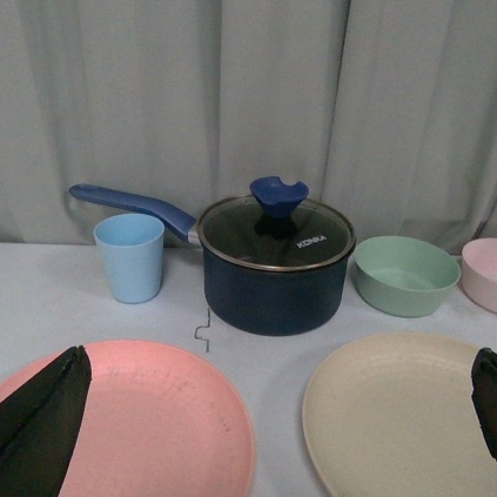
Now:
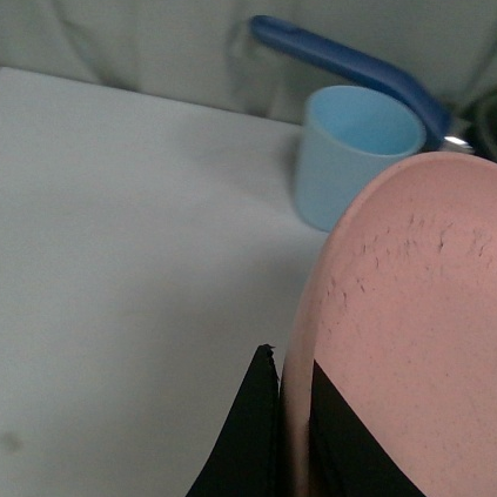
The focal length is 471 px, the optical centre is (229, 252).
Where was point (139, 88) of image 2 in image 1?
[23, 240]
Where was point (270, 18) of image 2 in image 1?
[82, 185]
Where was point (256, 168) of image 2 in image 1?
[93, 275]
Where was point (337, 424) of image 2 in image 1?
on the gripper
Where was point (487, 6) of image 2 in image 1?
[197, 160]
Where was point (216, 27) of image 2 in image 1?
[55, 195]
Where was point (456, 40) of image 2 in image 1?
[191, 179]
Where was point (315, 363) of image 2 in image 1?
on the gripper
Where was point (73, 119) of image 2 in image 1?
out of view
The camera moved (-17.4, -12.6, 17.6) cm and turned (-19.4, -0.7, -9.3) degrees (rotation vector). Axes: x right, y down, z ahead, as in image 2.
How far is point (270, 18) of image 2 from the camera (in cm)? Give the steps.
In image 1: (82, 185)
Lens distortion: small
Corrected for the turn = (82, 185) rotated by (19.4, 0.7, 9.3) degrees = (99, -19)
Shift in x = 99 - 270 = -171 px
Pixels from centre = 99 - 229 = -130 px
Depth = (focal length × move right - pixels from centre × move ahead) / shift = (471 × (-17.4) - (-130) × 17.6) / (-171) = (-8195.4 - (-2288)) / (-171) = -5907.4 / (-171) = 34.5 cm
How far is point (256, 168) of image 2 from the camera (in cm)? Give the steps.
In image 1: (93, 275)
Lens distortion: small
Corrected for the turn = (93, 275) rotated by (19.4, 0.7, 9.3) degrees = (104, 89)
Shift in x = 104 - 256 = -152 px
Pixels from centre = 104 - 229 = -125 px
Depth = (focal length × move right - pixels from centre × move ahead) / shift = (471 × (-17.4) - (-125) × 17.6) / (-152) = (-8195.4 - (-2200)) / (-152) = -5995.4 / (-152) = 39.4 cm
